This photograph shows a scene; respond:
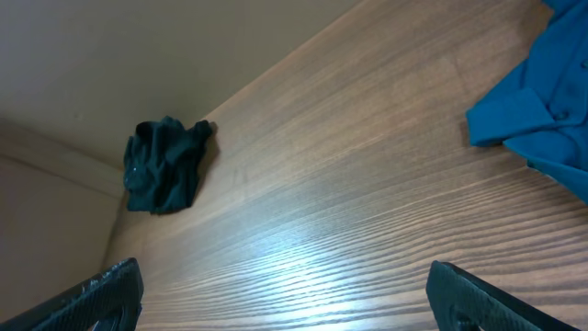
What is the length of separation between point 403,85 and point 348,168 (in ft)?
0.534

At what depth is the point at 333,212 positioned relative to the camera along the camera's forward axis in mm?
465

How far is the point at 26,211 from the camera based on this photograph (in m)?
0.869

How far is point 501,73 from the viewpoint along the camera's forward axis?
39.1 centimetres

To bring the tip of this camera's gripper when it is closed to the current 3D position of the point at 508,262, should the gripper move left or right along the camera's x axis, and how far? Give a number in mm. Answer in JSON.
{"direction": "right", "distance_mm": 223}

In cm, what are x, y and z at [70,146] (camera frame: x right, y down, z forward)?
(-76.2, -6.2, 101.9)

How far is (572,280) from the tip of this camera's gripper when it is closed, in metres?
0.316

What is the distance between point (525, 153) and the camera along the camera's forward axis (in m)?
0.289

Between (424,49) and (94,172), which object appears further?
(94,172)

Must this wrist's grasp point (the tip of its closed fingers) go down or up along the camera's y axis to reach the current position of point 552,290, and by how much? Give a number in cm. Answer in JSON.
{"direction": "down", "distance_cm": 8.1}

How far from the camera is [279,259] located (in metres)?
0.493

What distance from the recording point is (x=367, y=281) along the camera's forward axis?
1.261 feet

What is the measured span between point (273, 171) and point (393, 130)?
0.250m

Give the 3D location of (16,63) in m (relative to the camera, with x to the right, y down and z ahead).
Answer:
(-0.686, -0.252, 0.739)

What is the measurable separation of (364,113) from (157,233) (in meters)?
0.625

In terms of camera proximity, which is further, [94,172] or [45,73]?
[94,172]

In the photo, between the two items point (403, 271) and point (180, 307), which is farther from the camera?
point (180, 307)

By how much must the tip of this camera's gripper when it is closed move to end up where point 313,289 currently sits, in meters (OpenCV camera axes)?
(0.033, 0.145, 0.334)

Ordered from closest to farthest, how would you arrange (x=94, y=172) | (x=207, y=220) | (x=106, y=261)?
(x=207, y=220)
(x=106, y=261)
(x=94, y=172)

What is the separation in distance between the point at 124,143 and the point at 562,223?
3.674 ft

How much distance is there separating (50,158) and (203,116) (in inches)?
21.13

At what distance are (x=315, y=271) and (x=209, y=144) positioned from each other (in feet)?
1.696

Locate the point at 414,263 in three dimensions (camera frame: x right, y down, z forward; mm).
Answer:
(149, 119, 358)

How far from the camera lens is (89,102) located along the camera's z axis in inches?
33.80

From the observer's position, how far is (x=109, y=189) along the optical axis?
1.087 metres

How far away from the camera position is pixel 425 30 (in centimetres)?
50.8

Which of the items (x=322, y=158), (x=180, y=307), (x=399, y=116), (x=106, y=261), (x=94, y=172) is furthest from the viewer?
(x=94, y=172)
